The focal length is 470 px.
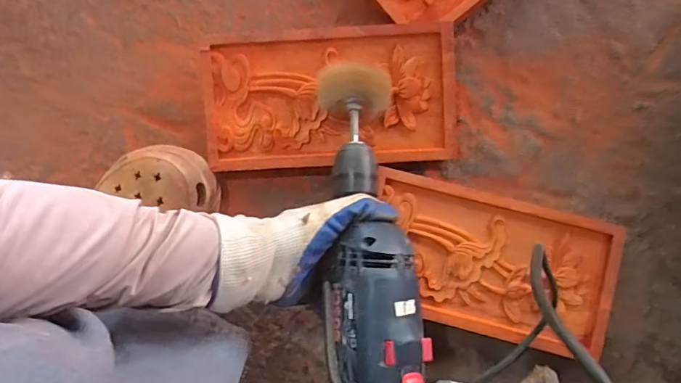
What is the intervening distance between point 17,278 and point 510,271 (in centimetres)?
40.0

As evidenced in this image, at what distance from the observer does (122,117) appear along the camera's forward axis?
0.52m

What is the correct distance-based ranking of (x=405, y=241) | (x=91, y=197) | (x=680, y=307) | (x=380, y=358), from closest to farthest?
(x=91, y=197), (x=380, y=358), (x=405, y=241), (x=680, y=307)

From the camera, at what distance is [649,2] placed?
0.49 meters

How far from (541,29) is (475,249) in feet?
0.81

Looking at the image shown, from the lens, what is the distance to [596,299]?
454mm

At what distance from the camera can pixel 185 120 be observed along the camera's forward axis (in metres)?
0.51

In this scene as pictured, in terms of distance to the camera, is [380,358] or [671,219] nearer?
[380,358]

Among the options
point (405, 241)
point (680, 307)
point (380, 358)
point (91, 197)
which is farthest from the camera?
point (680, 307)

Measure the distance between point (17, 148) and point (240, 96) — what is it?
0.26m

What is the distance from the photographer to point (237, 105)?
471 mm

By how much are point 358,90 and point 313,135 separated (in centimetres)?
7.1

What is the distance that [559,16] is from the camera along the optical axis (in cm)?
50.1

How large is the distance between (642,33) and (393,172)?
0.30m

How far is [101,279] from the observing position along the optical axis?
268 mm

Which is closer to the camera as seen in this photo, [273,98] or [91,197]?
[91,197]

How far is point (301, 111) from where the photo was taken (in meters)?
0.47

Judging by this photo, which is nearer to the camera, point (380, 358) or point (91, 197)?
point (91, 197)

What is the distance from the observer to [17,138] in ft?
1.69

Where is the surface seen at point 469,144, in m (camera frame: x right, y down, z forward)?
(0.136, -0.049, 0.495)

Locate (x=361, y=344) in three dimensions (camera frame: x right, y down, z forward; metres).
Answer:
(0.016, 0.113, 0.347)

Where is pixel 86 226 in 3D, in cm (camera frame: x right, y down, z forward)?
(-14.2, 2.0, 26.3)

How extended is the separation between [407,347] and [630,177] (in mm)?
313
